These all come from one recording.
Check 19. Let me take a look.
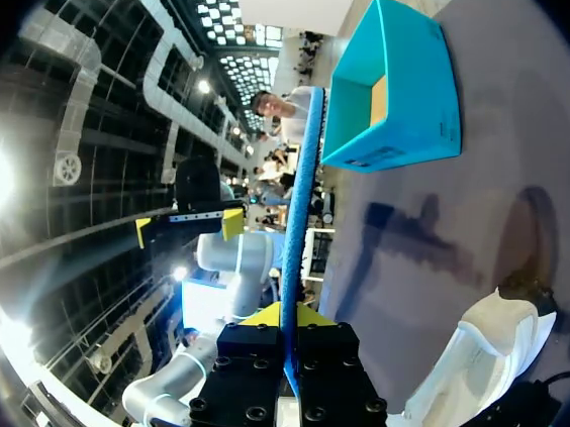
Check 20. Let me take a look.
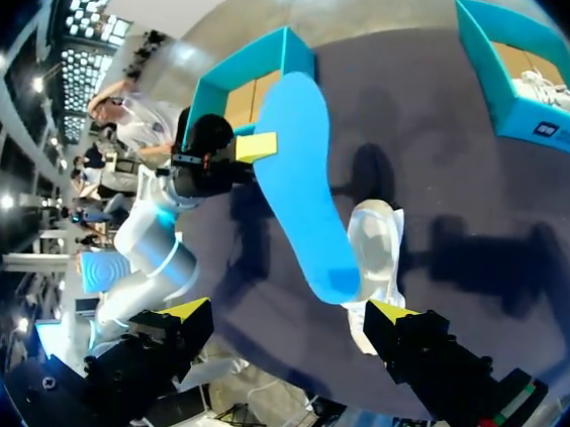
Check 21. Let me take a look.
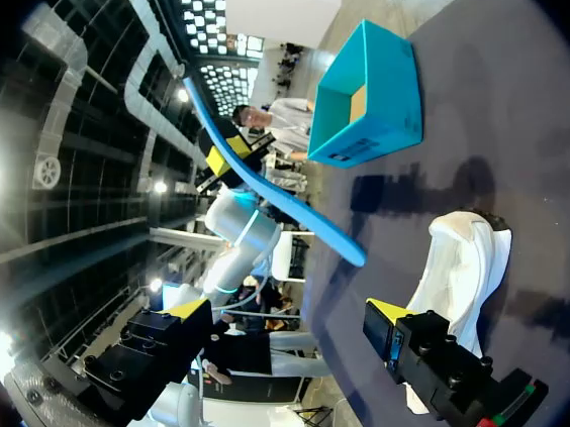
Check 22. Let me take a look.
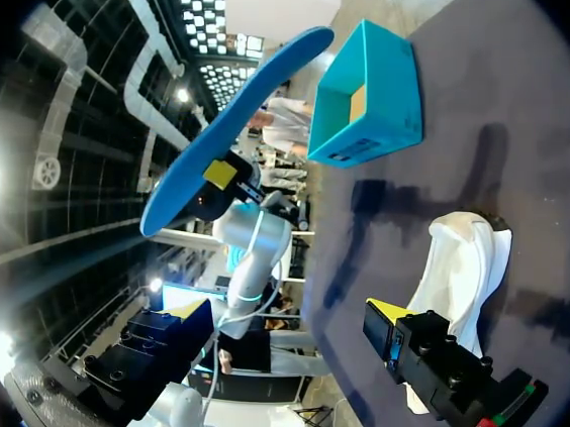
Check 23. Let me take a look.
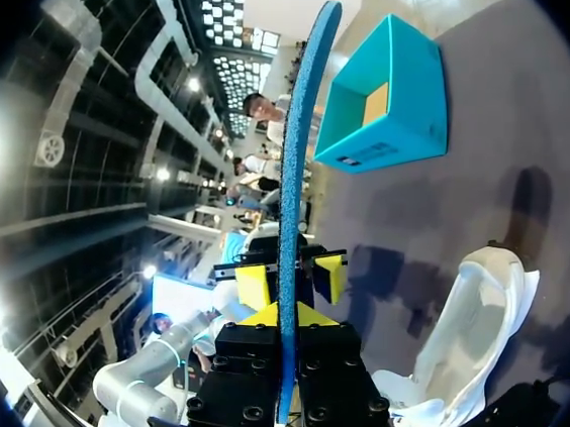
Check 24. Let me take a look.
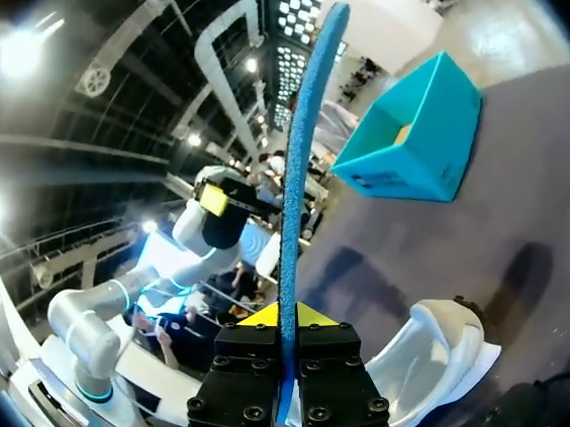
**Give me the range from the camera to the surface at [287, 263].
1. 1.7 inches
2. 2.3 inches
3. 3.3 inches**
3

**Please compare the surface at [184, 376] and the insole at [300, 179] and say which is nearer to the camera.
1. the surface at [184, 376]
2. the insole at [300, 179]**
2

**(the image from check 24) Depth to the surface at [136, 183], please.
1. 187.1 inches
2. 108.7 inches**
1

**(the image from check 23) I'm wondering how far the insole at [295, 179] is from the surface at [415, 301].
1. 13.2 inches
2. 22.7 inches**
1

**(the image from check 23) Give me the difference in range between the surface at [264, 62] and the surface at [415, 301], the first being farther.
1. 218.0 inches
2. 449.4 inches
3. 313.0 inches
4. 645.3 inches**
1

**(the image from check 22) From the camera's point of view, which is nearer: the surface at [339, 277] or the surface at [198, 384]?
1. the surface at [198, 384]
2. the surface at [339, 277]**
2

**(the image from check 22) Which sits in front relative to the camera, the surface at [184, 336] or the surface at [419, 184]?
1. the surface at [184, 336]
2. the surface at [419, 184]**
1

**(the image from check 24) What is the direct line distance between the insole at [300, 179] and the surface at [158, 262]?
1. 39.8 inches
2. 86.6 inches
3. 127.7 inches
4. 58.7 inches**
2

